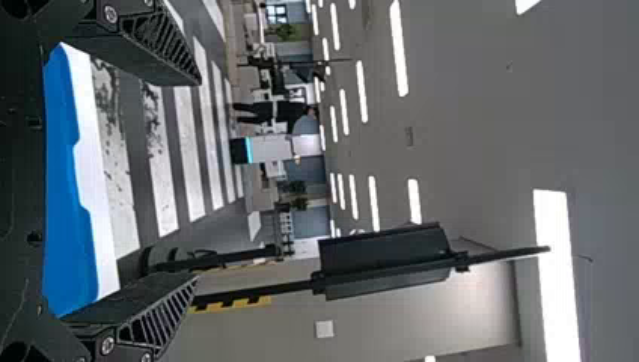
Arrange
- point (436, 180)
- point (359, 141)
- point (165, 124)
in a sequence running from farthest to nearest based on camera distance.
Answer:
point (359, 141)
point (436, 180)
point (165, 124)

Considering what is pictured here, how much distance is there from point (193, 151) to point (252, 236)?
395.9 centimetres

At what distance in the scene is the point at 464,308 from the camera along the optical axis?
2.507 m

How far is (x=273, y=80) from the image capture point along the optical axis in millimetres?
9829

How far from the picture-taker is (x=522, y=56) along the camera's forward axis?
2.211m

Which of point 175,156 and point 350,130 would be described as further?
point 350,130

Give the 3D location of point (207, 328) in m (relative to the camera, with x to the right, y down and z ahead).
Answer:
(-0.822, 1.084, 2.367)

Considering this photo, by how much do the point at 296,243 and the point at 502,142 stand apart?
1077.6 centimetres

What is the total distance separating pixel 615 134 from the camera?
5.282 ft

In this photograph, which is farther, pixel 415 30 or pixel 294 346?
pixel 415 30

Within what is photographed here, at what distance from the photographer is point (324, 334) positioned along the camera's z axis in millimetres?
2428

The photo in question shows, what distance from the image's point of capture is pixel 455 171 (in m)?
3.335

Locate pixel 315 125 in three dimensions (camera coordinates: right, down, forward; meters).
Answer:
(-0.164, -2.133, 12.937)

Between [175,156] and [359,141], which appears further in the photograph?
[359,141]

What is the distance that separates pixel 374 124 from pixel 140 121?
15.069 feet

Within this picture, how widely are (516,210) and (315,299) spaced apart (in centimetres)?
165.1

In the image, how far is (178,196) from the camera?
2974mm

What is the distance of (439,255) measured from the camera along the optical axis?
1757 mm

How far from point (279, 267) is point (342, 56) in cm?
670.4

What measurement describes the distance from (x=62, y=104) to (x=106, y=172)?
175.0cm

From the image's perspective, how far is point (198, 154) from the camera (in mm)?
3721

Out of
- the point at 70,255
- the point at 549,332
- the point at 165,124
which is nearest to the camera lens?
the point at 70,255

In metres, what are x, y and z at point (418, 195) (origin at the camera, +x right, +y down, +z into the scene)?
(1.335, 0.211, 4.428)
